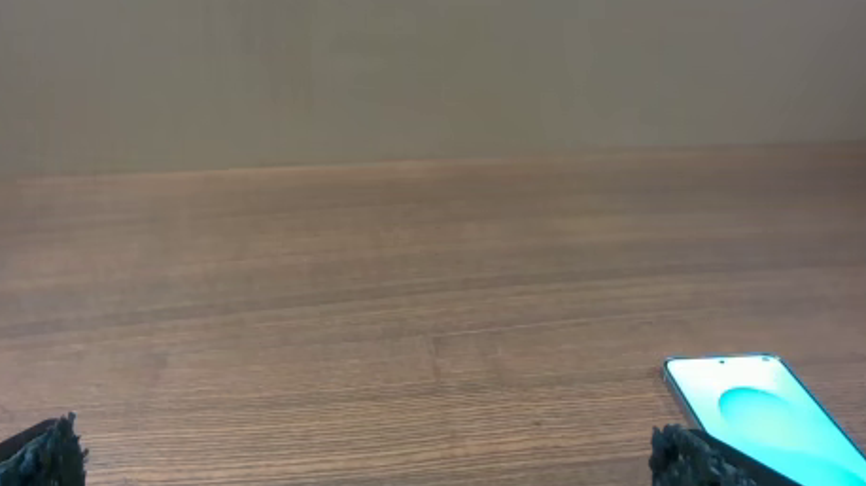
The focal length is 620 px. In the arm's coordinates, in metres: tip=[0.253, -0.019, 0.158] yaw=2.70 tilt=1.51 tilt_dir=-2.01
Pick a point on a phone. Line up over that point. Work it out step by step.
Phone: at (744, 396)
Going straight down, the gripper lands: below the image
Error right in the image ≈ 0.197 m
Error up in the image ≈ 0.183 m
Image right, in the arm's axes = (cos(yaw), sin(yaw)) = (cos(2.70), sin(2.70)) = (-0.904, 0.427)
Image up, in the arm's axes = (-sin(yaw), cos(yaw)) = (-0.427, -0.904)
Move = error right × image right + error up × image up = 0.197 × (-0.904, 0.427) + 0.183 × (-0.427, -0.904) = (-0.256, -0.081) m
New position = tip + move = (0.253, -0.019) + (-0.256, -0.081) = (-0.003, -0.100) m
Length of the move = √((-0.256)² + (-0.081)²) = 0.269 m
Already lined up (within 0.02 m)? 0.269 ≥ 0.02, so no
